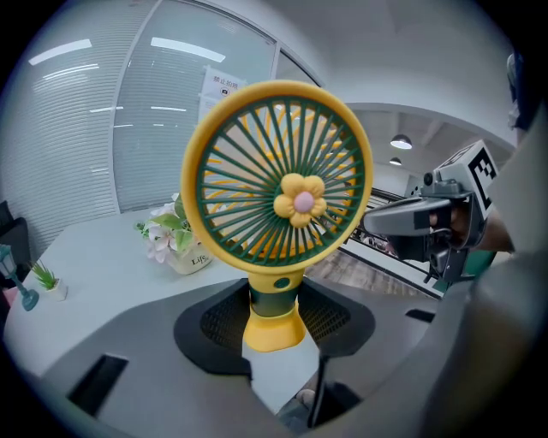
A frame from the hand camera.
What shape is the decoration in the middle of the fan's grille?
A flower with rounded petals
When you look at this picture and think about how far things are from the camera, which would you say is nearer, pixel (204, 251) or pixel (194, 136)?
Pixel (194, 136)
Estimate the camera's range to the flower hub at (303, 202).
55 mm
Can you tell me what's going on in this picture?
A small yellow and green fan is held up by a gripper in front of a white table with potted plants, with another gripper-like device off to the right.
Identify whichever of pixel (180, 150) and pixel (345, 212) lies farther from the camera.
Pixel (180, 150)
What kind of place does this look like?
An office-like room with glass partitions
